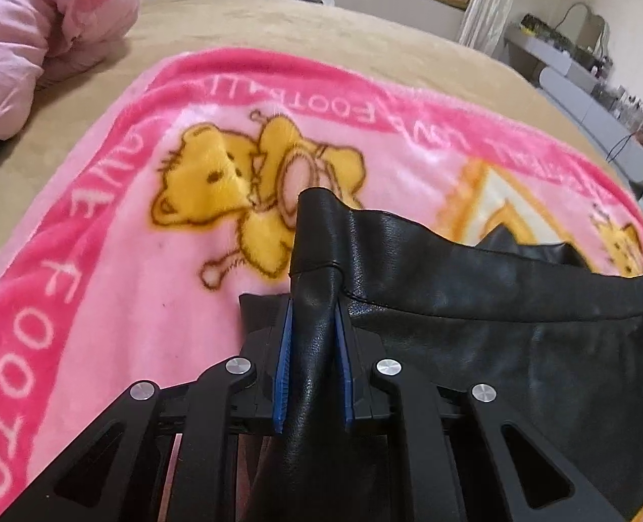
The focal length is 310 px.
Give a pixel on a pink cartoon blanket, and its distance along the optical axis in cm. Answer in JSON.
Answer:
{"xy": [120, 264], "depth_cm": 18.5}

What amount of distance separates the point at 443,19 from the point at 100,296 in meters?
2.79

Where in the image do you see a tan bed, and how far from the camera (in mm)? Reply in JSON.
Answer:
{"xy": [312, 27], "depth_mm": 703}

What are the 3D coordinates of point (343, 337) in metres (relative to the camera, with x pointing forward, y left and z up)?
(0.095, -0.007, -0.024)

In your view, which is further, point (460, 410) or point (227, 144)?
point (227, 144)

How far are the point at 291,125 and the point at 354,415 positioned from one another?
0.953ft

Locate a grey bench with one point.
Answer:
(590, 108)

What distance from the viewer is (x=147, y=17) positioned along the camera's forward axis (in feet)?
2.13

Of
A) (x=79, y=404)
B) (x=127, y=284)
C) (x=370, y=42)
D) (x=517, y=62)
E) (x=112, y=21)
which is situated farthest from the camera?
(x=517, y=62)

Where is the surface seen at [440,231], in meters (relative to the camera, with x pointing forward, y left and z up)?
(0.265, -0.107, 0.025)

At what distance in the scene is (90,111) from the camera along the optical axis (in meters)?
0.30

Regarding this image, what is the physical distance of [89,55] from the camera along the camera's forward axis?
0.35m

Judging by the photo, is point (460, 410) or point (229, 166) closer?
point (460, 410)

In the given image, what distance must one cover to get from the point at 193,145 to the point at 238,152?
0.05 meters

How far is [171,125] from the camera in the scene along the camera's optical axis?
0.932 ft

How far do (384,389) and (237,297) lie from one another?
13.5cm

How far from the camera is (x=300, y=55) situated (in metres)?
0.51

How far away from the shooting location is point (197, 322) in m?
0.17

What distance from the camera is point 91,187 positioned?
0.21 m

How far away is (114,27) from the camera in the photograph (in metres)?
0.34

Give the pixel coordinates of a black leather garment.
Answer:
(489,330)
